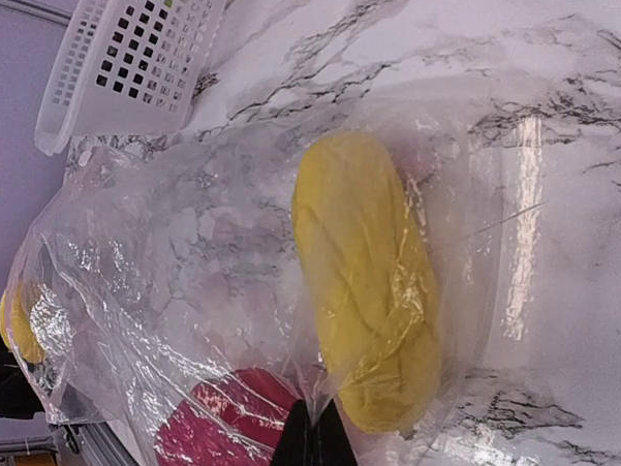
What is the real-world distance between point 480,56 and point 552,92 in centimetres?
3.7

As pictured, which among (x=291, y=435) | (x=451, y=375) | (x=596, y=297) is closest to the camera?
(x=291, y=435)

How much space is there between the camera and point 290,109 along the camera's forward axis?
0.668 ft

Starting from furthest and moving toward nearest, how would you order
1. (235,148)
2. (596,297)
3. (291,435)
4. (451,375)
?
(235,148)
(451,375)
(596,297)
(291,435)

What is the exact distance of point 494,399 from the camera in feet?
0.385

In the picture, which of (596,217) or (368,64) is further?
(368,64)

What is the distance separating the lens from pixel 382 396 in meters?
0.109

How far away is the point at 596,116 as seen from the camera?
10.2 centimetres

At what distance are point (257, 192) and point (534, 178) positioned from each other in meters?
0.148

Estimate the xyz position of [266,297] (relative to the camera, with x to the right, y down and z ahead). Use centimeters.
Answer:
(-2.5, 3.5, 19.4)

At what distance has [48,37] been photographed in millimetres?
590

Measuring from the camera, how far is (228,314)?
21.3cm

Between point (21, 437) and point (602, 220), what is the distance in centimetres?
105.3

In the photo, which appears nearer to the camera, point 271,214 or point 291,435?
point 291,435

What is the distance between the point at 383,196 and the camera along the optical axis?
11.9 centimetres

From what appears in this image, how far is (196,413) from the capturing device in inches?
5.57

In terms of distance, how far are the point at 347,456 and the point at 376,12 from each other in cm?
20.2

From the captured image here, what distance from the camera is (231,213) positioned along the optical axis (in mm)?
222

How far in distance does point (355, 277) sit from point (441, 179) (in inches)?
2.35

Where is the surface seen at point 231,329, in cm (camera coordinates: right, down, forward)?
(-4.8, 5.9, 21.0)

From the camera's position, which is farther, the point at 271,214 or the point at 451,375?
the point at 271,214

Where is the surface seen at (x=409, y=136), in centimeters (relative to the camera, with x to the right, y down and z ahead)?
(4.4, -4.2, 14.9)

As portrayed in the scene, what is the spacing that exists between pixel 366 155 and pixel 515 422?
0.391ft
